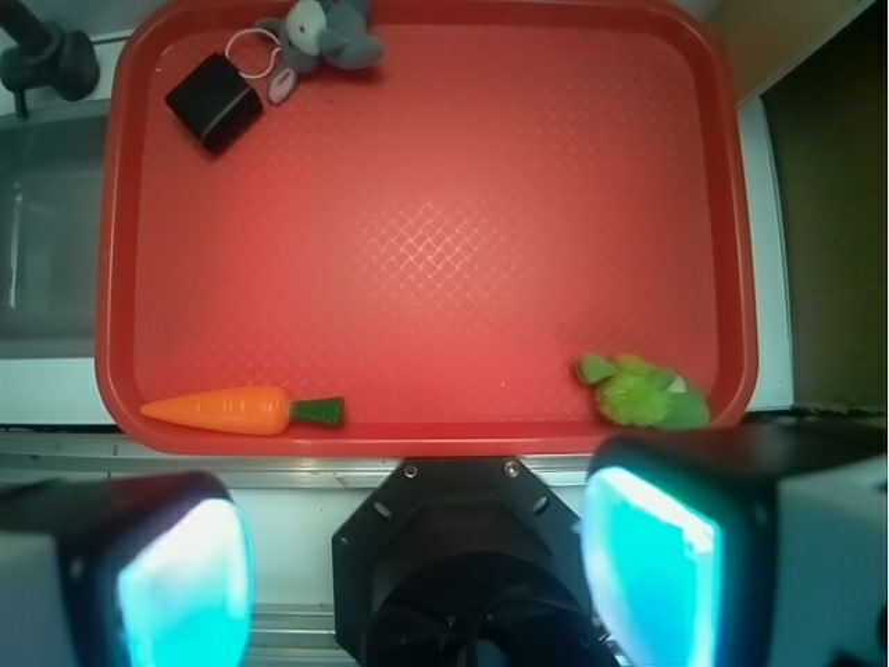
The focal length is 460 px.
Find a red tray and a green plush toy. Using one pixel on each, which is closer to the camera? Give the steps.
Red tray: at (445, 236), depth ≈ 29.1 cm
Green plush toy: at (642, 393), depth ≈ 25.3 cm
Comparison: 25.3 < 29.1
Closer to the camera: green plush toy
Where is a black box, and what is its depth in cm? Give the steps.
Pixel: (215, 102)
Opposite edges: (190, 74), (242, 132)
Span in pixels = sqrt((242 - 190)^2 + (132 - 74)^2) = 78 px
Physical span ≈ 4.7 cm
Distance from the camera = focal length * physical span / span in pixels = 460 * 4.7 / 78 = 27.7 cm
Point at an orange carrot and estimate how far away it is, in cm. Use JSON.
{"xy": [239, 409], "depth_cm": 26.2}
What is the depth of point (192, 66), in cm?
29.4
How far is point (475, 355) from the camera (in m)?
0.287
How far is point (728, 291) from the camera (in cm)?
28.8
